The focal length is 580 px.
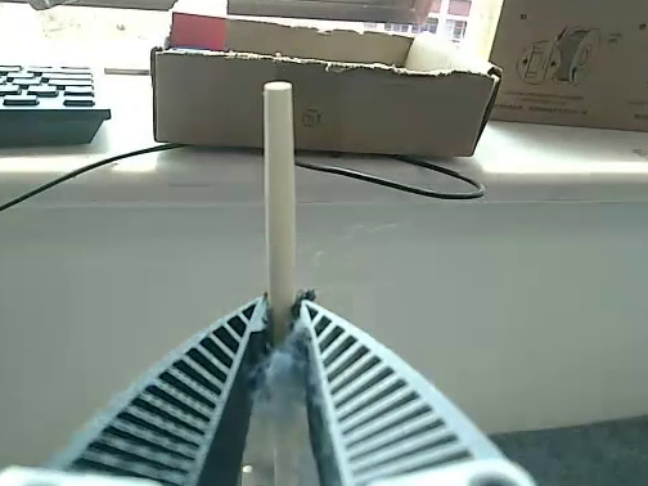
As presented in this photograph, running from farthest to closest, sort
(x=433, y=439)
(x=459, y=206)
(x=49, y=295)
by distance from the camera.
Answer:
(x=459, y=206) → (x=49, y=295) → (x=433, y=439)

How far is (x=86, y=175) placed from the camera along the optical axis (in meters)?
0.27

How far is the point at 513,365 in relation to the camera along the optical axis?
475 mm

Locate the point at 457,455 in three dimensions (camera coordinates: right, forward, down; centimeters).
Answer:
(1.9, 8.7, 3.1)

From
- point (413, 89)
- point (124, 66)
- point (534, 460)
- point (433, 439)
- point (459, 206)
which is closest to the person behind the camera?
point (433, 439)

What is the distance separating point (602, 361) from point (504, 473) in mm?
468

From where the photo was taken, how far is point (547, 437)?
0.54 metres

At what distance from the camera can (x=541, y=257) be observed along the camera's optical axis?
0.41 m

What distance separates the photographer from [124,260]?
0.33m

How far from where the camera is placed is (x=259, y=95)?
28.5cm

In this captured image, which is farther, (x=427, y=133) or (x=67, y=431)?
(x=67, y=431)

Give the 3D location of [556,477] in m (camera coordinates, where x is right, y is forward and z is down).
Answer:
(0.190, 0.497, 0.192)

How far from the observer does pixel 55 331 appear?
13.74 inches

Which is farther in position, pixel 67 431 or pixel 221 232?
pixel 67 431

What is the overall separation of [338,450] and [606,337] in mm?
448

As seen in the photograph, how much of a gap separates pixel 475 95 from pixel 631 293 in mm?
240

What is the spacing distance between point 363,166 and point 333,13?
37.9cm

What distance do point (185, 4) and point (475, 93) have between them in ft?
0.54

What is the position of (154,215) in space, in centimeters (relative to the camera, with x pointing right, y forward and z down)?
(-9.4, 31.9, -1.5)

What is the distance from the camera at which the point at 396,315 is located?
16.33 inches

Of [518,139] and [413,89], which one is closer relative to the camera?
[413,89]

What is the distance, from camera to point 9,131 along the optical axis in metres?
0.27

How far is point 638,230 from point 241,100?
0.29 m
